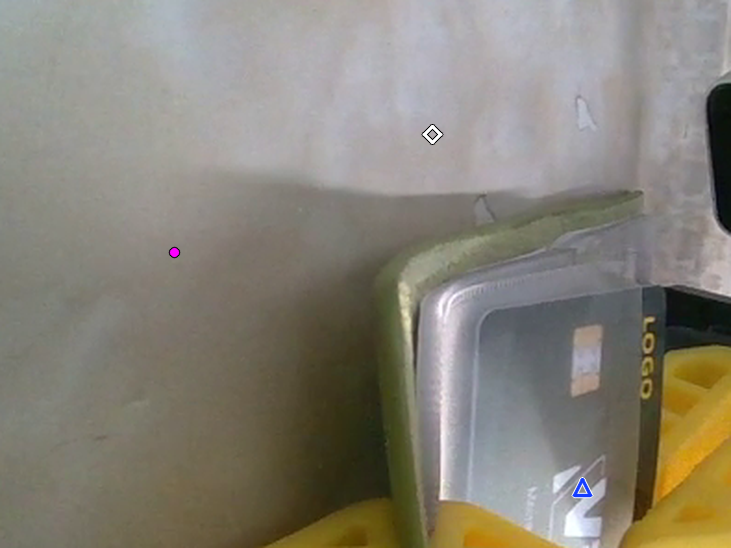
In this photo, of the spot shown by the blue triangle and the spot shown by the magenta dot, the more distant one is the spot shown by the blue triangle.
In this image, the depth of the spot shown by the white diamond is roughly 4.2 in.
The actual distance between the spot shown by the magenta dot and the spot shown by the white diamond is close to 2.0 in.
